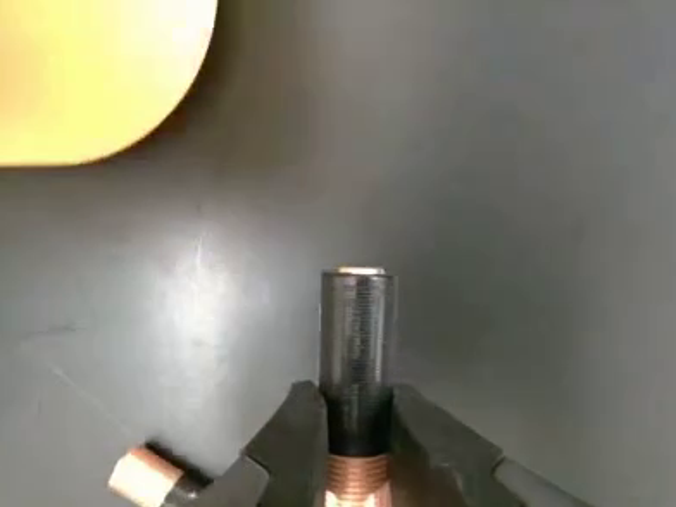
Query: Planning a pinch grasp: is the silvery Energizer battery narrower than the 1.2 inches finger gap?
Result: Yes
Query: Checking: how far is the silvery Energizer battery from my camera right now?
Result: 3.7 inches
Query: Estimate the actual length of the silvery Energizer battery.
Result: 1.3 inches
